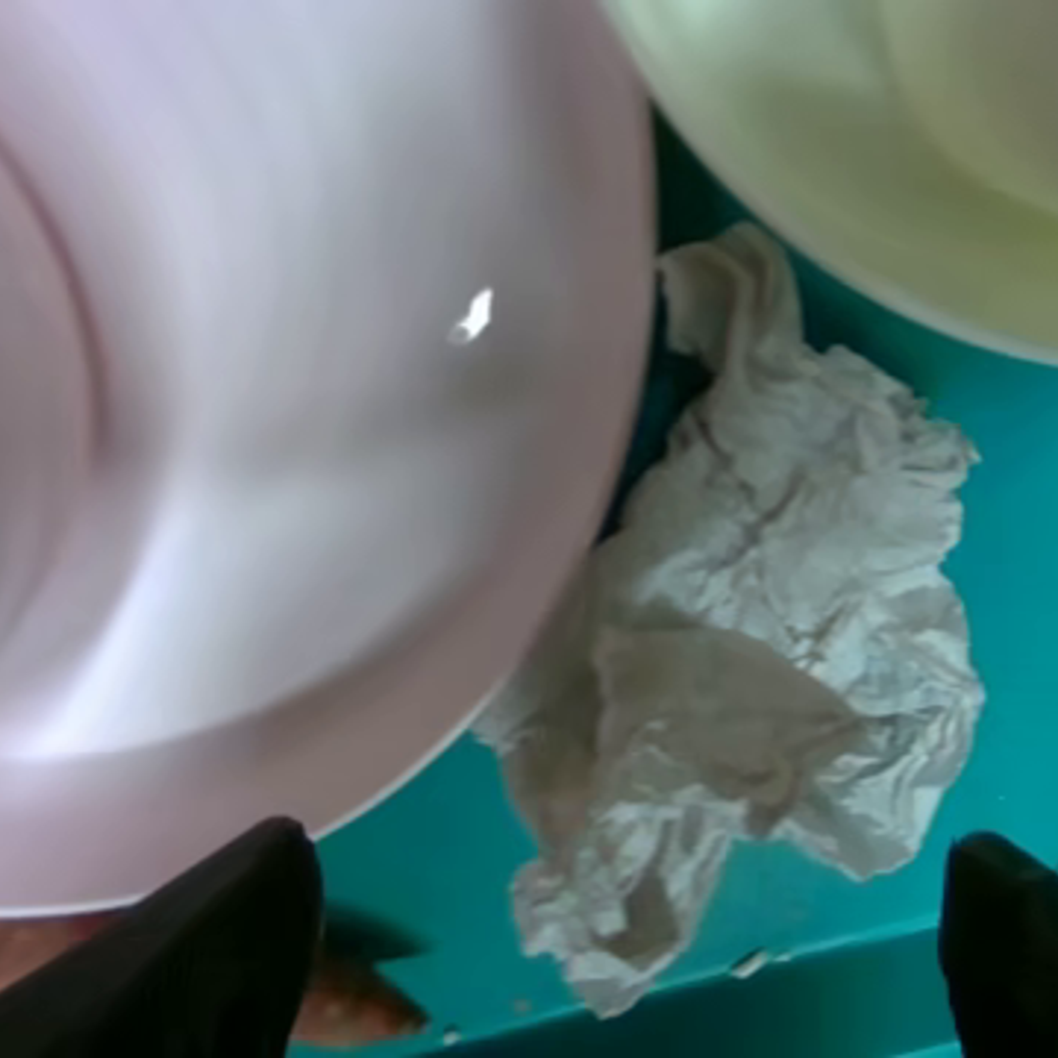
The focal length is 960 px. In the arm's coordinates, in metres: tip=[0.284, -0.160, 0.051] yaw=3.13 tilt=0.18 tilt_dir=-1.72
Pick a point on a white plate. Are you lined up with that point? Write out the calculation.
White plate: pixel (342, 177)
Where the gripper would land: (624, 752)
Error right in the picture: about -0.037 m
Error up in the picture: about 0.069 m
Picture right, in the arm's axes = (cos(yaw), sin(yaw)) = (cos(3.13), sin(3.13)) = (-1.000, 0.012)
Picture up, in the arm's axes = (-sin(yaw), cos(yaw)) = (-0.012, -1.000)
Move = error right * picture right + error up * picture up = -0.037 * (-1.000, 0.012) + 0.069 * (-0.012, -1.000) = (0.036, -0.069) m
Goal = tip + move = (0.284, -0.160) + (0.036, -0.069) = (0.320, -0.229) m
Distance to move = sqrt(0.036^2 + (-0.069)^2) = 0.078 m
Lined up (within 0.02 m)? 0.078 >= 0.02, so no
